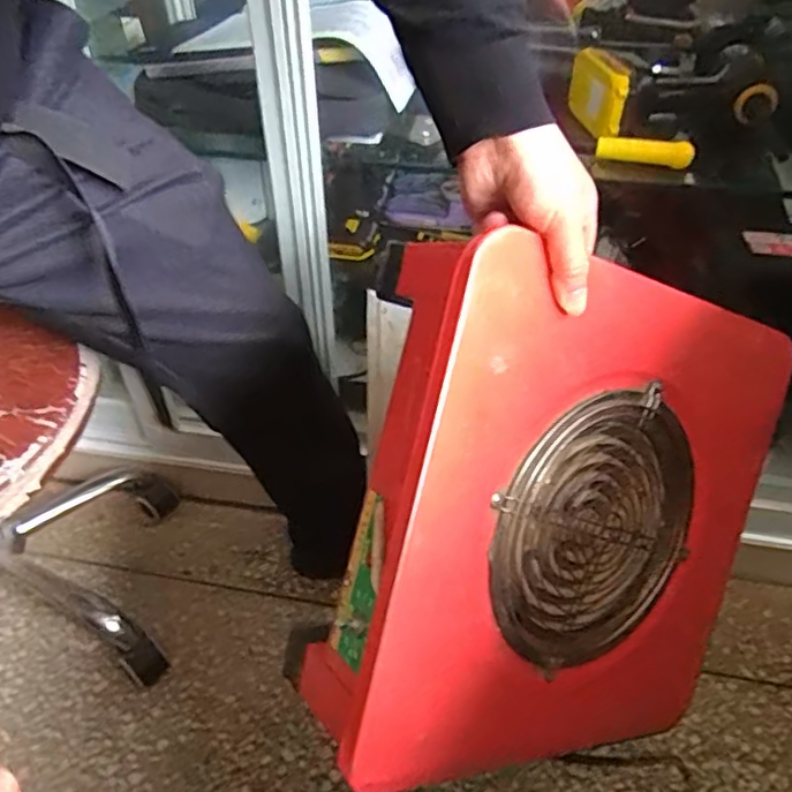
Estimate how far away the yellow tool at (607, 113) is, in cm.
73.4
